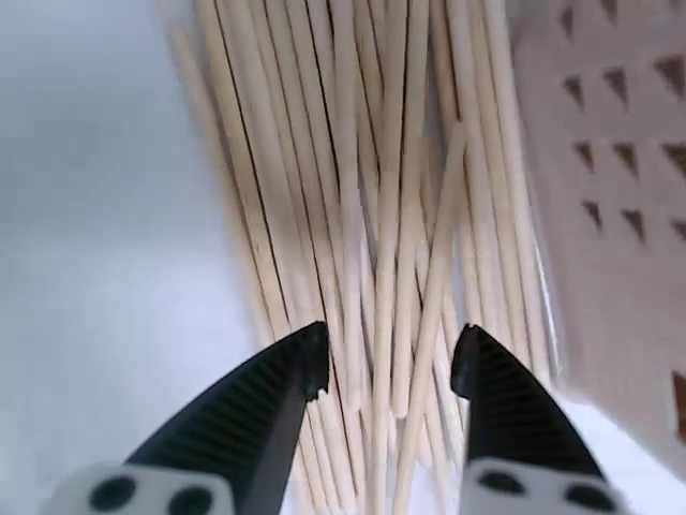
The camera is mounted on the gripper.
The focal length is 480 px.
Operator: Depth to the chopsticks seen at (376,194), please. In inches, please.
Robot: 6.1
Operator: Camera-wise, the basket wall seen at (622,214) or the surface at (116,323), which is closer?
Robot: basket wall seen at (622,214)
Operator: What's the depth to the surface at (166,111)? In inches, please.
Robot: 5.5
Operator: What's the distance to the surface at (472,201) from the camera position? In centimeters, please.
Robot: 15.7
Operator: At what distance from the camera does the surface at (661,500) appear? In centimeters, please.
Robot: 21.0
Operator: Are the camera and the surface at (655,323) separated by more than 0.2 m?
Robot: Nope.
